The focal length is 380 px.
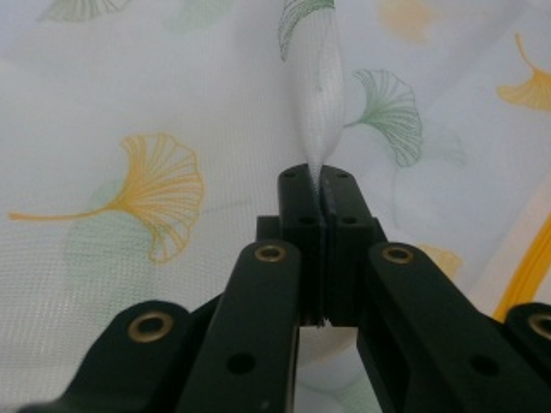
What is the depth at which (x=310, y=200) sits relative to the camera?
0.096 meters

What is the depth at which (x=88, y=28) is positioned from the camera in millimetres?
206

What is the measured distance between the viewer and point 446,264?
143 millimetres

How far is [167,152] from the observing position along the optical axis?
0.551ft

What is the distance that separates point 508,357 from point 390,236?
9.7cm

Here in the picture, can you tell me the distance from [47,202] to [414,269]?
149 millimetres

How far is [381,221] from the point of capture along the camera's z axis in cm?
15.0

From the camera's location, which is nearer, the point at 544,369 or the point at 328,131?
the point at 544,369

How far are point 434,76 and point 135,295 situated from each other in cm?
17.3

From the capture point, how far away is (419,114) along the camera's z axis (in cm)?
17.6

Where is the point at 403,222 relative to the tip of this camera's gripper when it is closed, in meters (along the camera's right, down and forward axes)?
(0.044, 0.011, 0.042)

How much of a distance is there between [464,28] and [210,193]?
17.1 cm

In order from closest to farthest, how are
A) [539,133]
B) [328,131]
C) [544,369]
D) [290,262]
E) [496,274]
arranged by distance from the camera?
[544,369] < [290,262] < [328,131] < [496,274] < [539,133]

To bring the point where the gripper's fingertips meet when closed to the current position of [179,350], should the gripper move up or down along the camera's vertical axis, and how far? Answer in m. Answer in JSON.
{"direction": "down", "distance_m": 0.027}

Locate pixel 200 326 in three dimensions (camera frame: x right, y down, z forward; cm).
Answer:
(-1.3, 2.2, 6.8)

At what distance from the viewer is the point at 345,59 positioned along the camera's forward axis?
19.2 cm

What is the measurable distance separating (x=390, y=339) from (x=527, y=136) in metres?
0.151

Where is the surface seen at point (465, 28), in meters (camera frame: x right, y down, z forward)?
(0.107, -0.100, 0.206)

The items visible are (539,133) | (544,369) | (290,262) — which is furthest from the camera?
(539,133)

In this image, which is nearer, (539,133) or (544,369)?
(544,369)

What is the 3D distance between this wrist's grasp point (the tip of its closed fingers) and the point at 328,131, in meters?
0.026

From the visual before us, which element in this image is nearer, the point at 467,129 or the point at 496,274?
the point at 496,274

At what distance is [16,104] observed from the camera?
0.183 m

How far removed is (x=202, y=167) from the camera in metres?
0.164

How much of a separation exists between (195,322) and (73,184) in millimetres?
122

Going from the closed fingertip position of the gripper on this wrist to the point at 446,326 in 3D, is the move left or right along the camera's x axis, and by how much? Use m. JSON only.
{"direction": "right", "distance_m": 0.019}

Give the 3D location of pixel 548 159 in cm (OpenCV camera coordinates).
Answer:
(12.4, -2.2, 16.5)
